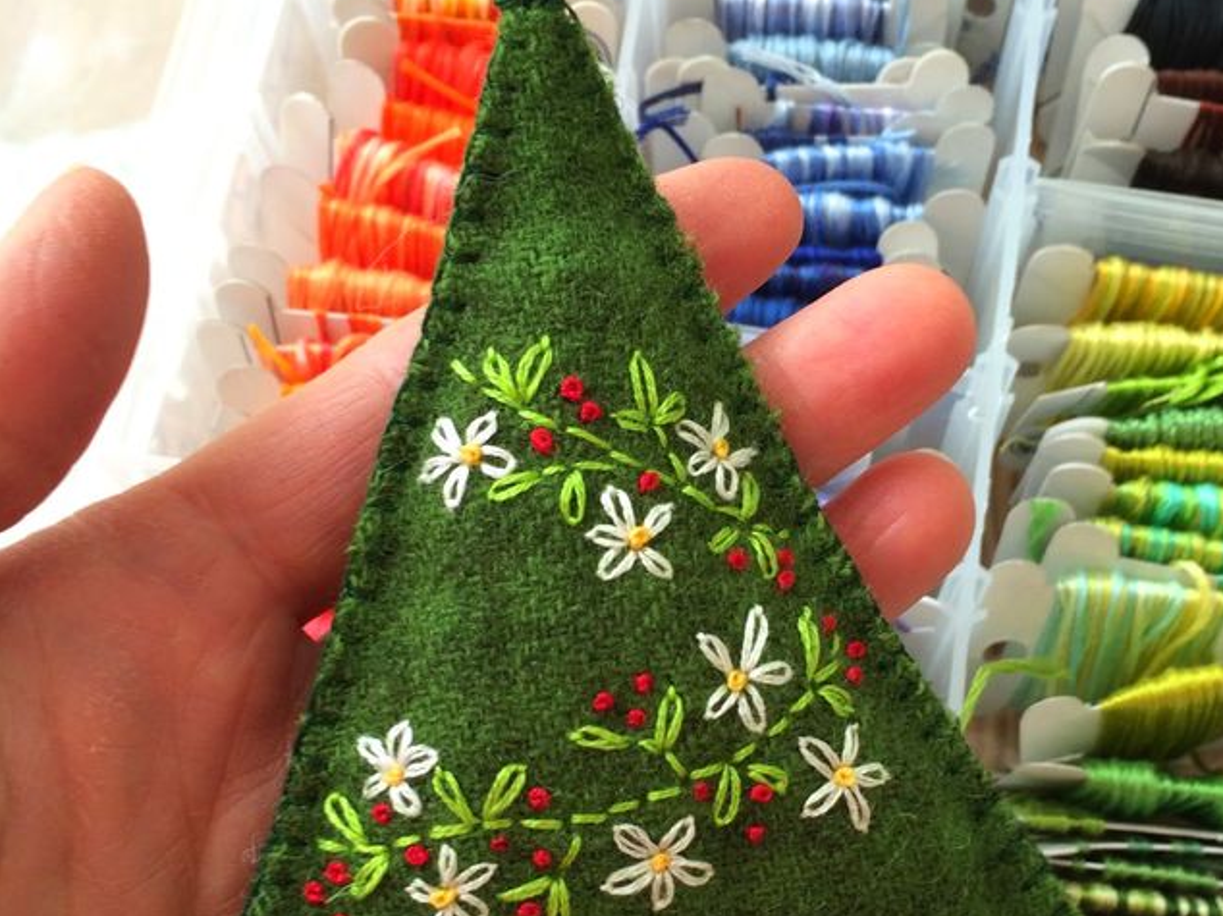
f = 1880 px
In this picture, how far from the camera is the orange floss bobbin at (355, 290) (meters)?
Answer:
The orange floss bobbin at (355, 290) sits about 0.221 metres away.
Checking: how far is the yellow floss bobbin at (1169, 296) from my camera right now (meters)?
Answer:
It's about 0.234 metres away.
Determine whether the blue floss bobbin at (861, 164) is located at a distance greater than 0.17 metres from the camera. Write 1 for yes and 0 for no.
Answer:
1
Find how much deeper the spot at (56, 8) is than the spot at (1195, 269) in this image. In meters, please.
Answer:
Around 0.041 metres, I think.
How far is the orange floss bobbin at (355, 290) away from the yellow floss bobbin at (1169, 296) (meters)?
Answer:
Roughly 0.099 metres in a straight line.
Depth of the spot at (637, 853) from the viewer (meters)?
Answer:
Close to 0.166 metres.
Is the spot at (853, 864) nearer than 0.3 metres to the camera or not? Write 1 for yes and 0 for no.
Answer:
1
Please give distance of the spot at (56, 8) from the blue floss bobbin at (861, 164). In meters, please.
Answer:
They're about 0.132 metres apart.
